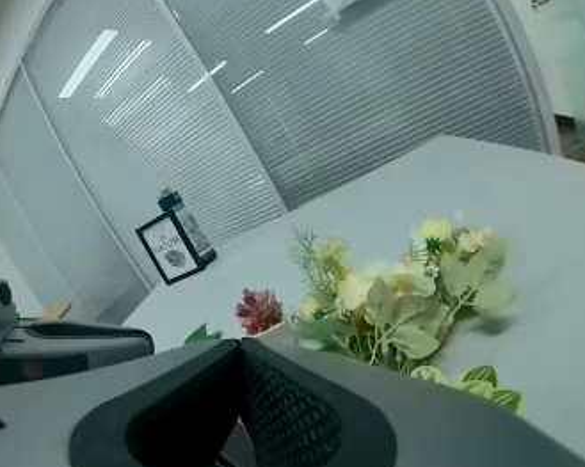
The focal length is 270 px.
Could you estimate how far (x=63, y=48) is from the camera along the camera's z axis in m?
0.969

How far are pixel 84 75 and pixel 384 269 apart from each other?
1.671 meters

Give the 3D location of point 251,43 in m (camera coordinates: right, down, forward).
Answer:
(-0.133, -0.725, 0.873)

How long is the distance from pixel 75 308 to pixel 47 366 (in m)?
2.870

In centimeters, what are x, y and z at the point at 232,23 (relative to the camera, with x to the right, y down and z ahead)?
(-20.6, -81.2, 84.3)

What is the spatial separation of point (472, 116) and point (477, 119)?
25mm

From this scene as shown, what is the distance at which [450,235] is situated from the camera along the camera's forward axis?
0.260 meters

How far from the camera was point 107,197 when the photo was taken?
1.364 metres

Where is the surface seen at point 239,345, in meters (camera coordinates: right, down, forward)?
(-0.021, 0.046, 0.106)

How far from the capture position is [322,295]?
299 millimetres

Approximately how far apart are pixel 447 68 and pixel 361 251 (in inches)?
32.39

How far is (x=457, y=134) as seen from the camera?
0.900 meters

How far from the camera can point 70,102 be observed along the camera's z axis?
1.117m

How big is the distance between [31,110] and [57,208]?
0.754 meters

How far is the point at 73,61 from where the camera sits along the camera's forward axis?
99.7 centimetres

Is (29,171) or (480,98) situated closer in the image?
(480,98)

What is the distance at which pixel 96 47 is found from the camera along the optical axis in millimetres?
946

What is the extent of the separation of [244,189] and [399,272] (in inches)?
39.09

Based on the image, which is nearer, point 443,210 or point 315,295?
point 315,295

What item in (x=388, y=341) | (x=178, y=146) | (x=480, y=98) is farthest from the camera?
(x=178, y=146)

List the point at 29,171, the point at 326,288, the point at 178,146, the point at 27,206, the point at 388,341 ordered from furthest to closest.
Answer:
the point at 27,206, the point at 29,171, the point at 178,146, the point at 326,288, the point at 388,341

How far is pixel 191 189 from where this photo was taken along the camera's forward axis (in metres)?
1.206

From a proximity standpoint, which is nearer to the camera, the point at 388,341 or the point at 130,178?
the point at 388,341
